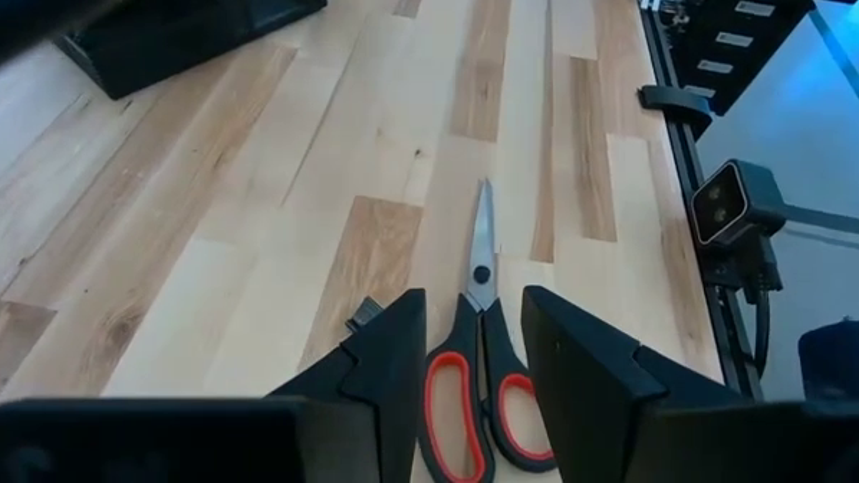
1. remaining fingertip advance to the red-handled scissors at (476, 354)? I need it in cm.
11.8
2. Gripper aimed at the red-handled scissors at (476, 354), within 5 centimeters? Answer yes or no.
No
